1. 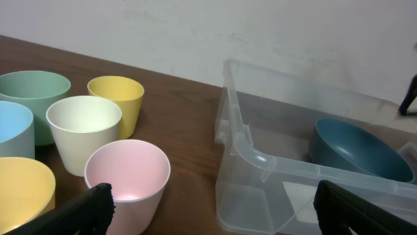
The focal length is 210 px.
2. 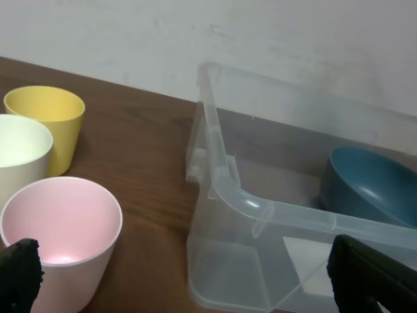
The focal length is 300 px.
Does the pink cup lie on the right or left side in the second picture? Left
